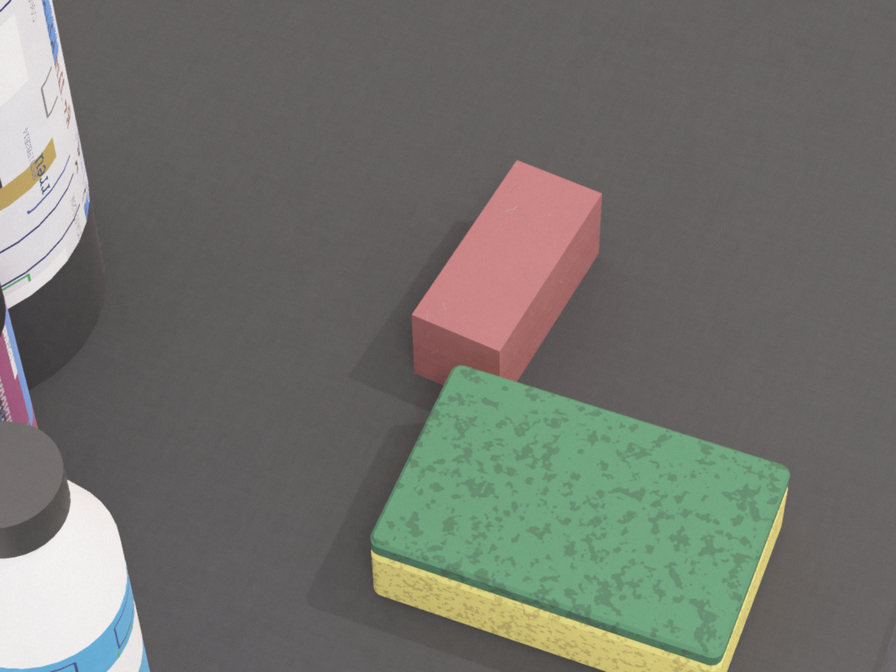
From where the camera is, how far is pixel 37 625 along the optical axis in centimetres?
59.4

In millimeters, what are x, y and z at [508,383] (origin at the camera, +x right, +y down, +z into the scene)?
(17, 13, 707)

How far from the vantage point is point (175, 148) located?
0.799 meters

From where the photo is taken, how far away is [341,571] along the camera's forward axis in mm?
703

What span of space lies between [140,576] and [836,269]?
231mm

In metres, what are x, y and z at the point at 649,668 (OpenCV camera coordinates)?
(0.054, 0.089, 0.671)

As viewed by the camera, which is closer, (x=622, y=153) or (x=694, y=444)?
(x=694, y=444)

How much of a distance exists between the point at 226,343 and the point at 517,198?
0.098 metres

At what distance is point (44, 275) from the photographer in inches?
28.08

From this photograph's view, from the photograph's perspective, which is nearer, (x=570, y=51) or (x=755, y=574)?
(x=755, y=574)

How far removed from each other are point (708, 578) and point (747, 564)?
0.011 m

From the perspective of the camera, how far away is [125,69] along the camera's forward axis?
82.0 centimetres

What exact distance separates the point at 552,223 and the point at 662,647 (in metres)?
0.144

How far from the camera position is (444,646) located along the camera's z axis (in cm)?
68.8

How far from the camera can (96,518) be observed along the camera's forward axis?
1.985 ft

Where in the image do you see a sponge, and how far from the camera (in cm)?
[578, 529], 67.8 cm

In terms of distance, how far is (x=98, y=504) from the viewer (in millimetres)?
614
